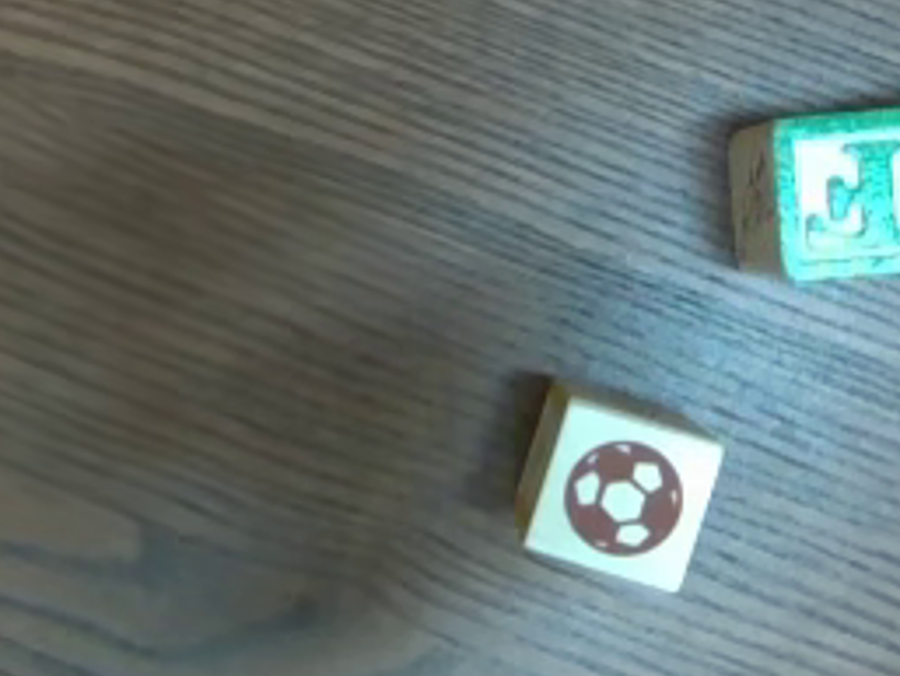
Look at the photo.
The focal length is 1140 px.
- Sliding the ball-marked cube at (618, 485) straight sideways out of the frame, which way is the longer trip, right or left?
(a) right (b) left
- b
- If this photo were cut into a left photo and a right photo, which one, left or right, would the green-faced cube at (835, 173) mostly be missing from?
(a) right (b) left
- b
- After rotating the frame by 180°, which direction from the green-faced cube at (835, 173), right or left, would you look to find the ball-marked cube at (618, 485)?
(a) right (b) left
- a
